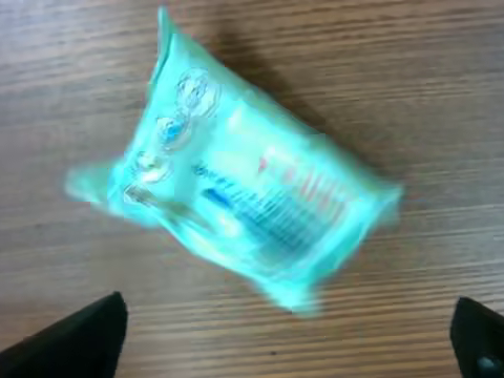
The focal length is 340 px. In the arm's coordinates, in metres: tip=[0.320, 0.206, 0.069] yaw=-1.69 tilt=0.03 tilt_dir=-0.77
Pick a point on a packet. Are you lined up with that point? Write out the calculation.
Packet: pixel (244, 200)
Going straight down, the gripper lands at: (286, 224)
Gap right in the image: about -0.016 m
Gap up in the image: about 0.011 m
Image right, in the arm's axes = (cos(yaw), sin(yaw)) = (cos(-1.69), sin(-1.69)) = (-0.119, -0.993)
Image up, in the arm's axes = (-sin(yaw), cos(yaw)) = (0.993, -0.119)
Move = gap right * image right + gap up * image up = -0.016 * (-0.119, -0.993) + 0.011 * (0.993, -0.119) = (0.013, 0.015) m
Goal = tip + move = (0.320, 0.206) + (0.013, 0.015) = (0.333, 0.221) m
Length of the move = sqrt(0.013^2 + 0.015^2) = 0.01985 m
Lined up (within 0.02 m)? 0.01985 < 0.02, so yes
